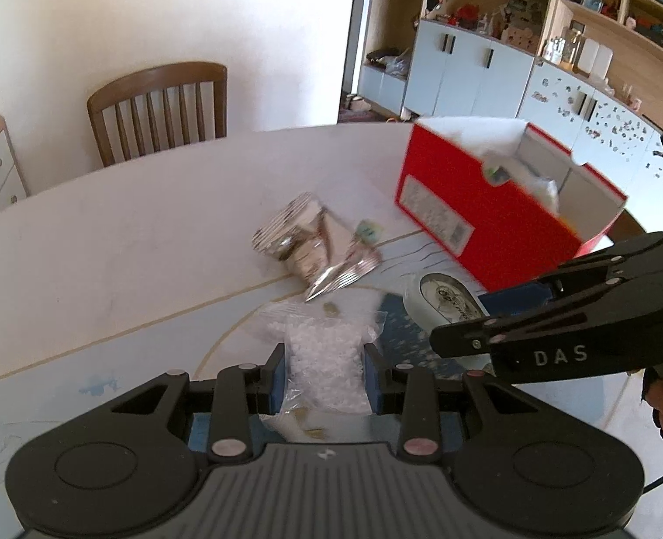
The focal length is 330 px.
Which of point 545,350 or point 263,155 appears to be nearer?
point 545,350

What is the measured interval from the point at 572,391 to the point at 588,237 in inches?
11.38

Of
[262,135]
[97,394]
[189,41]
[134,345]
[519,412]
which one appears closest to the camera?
[519,412]

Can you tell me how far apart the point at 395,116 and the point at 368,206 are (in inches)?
101.42

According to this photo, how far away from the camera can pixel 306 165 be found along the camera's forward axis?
0.424m

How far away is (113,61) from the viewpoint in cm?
68.3

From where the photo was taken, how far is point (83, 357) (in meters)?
0.200

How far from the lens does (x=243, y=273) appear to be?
0.927 feet

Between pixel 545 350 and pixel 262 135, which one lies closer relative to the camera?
pixel 545 350

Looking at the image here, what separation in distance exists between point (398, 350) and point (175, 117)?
3.386ft

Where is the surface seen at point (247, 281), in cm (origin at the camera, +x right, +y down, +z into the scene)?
(-7.3, 1.1, 27.7)

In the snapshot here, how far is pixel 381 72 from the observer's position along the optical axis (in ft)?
8.141

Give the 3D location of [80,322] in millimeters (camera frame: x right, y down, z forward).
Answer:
(-219, 46, 220)

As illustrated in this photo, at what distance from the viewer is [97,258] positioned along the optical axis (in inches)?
10.69

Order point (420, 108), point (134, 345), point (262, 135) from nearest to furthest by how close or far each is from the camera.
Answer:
point (134, 345), point (262, 135), point (420, 108)

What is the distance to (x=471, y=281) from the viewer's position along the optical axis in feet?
1.014

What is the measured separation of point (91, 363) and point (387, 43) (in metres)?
3.337

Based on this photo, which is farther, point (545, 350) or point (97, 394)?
point (97, 394)

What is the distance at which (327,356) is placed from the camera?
14.7 centimetres

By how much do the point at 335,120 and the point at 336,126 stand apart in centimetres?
90.1

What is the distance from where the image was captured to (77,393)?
0.179 m

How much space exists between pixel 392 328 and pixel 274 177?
0.244 metres

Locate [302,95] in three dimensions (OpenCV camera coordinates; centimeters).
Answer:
(-11.5, -68.9, 116.6)
